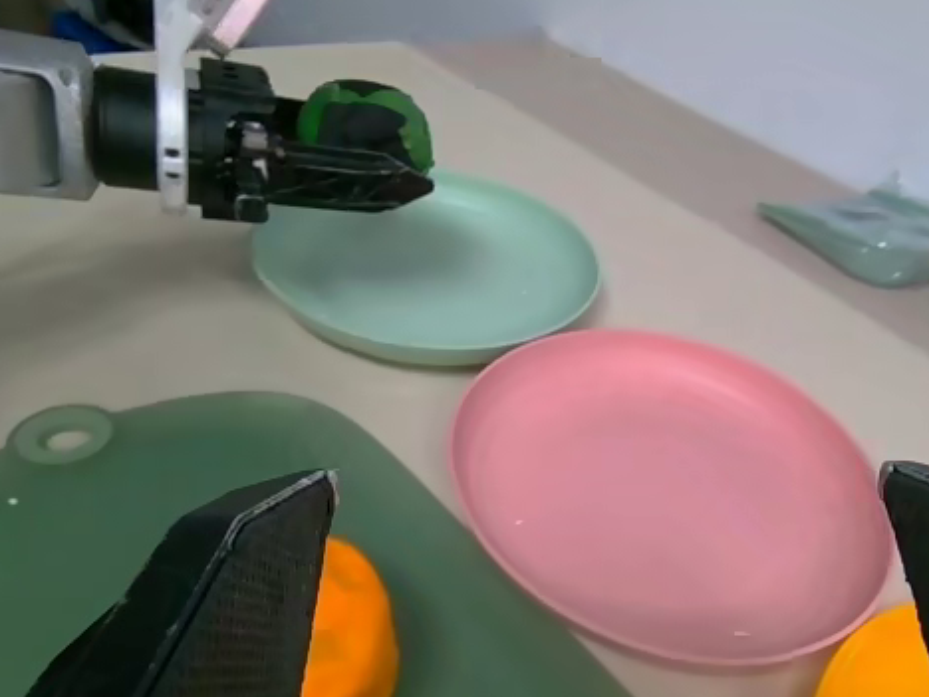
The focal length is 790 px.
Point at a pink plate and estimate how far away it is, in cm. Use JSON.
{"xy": [650, 479], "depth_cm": 36.1}
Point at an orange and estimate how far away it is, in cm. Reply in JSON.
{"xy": [350, 676], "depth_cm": 21.5}
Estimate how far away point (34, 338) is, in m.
0.368
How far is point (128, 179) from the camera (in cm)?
33.6
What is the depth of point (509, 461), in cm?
35.5
